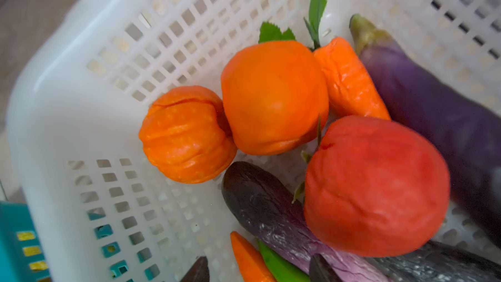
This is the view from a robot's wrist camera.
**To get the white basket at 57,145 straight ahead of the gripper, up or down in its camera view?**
up

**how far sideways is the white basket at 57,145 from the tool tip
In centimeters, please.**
11.4 centimetres left

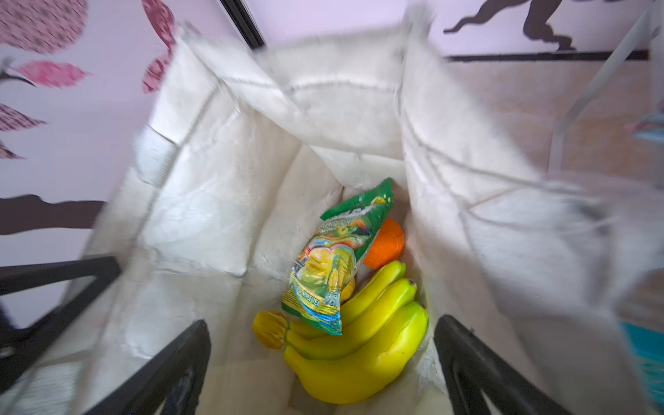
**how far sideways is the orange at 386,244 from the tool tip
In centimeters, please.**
8.1 centimetres right

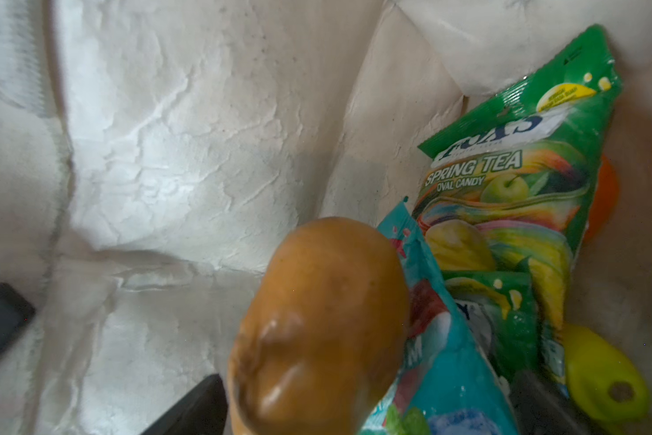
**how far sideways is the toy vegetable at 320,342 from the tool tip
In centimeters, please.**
1.4 centimetres left

